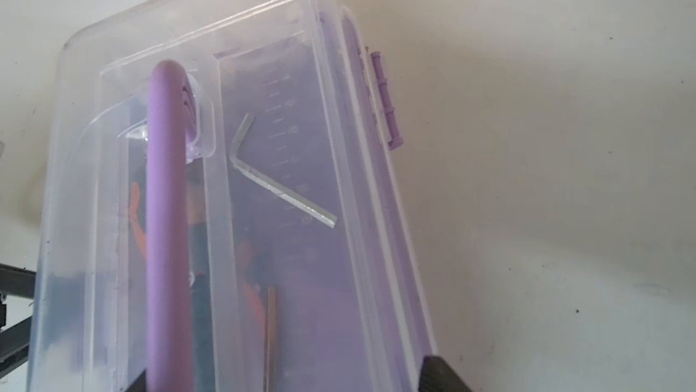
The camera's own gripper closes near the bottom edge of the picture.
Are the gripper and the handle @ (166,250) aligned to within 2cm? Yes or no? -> no
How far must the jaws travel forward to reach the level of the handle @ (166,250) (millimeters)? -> approximately 8mm
